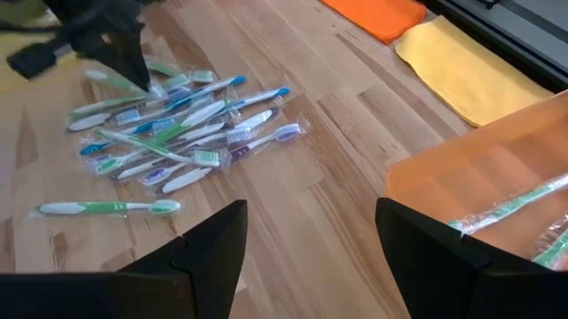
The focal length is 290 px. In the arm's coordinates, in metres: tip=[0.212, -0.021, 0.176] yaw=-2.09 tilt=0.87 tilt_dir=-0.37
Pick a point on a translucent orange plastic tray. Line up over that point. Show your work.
Translucent orange plastic tray: at (480, 191)
Going straight down, the gripper lands at: (336, 272)
Error right in the picture ~ 0.151 m
Error up in the picture ~ 0.074 m
Picture right, in the arm's axes = (cos(yaw), sin(yaw)) = (cos(-2.09), sin(-2.09)) = (-0.496, -0.868)
Picture up, in the arm's axes = (-sin(yaw), cos(yaw)) = (0.868, -0.496)
Move = error right * picture right + error up * picture up = 0.151 * (-0.496, -0.868) + 0.074 * (0.868, -0.496) = (-0.011, -0.168) m
Goal = tip + move = (0.212, -0.021) + (-0.011, -0.168) = (0.201, -0.189) m
Distance to move = sqrt((-0.011)**2 + (-0.168)**2) = 0.168 m
Lined up to begin with (within 0.02 m)? 0.168 >= 0.02, so no
